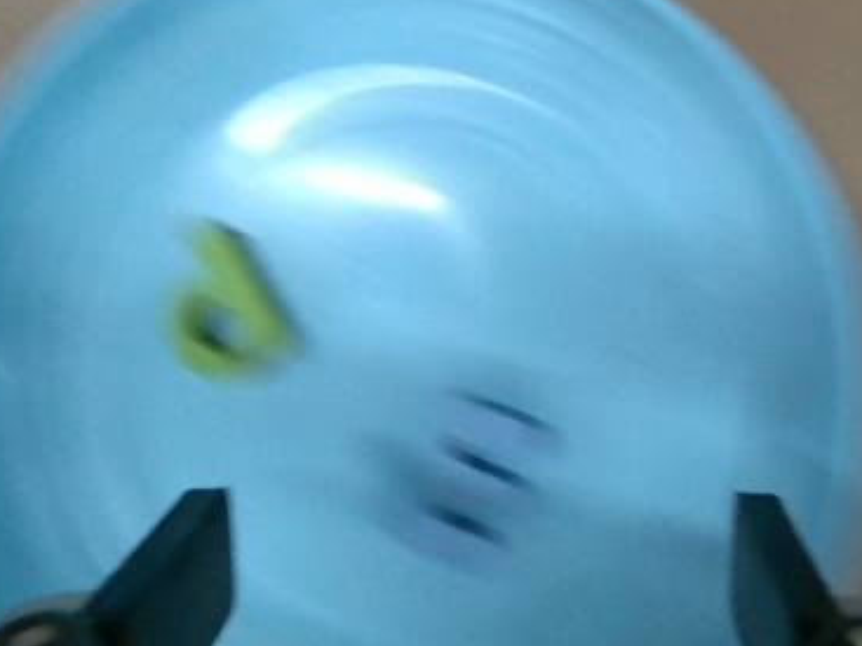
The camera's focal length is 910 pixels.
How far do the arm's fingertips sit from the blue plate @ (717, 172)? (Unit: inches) 3.5 in
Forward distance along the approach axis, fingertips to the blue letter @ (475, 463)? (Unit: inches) 1.6 in
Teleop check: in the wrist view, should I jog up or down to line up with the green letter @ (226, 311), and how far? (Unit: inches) up: 1.4 in
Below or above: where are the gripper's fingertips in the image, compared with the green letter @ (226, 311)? below
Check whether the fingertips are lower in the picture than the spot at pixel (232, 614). no
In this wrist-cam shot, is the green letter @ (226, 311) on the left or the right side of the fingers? left
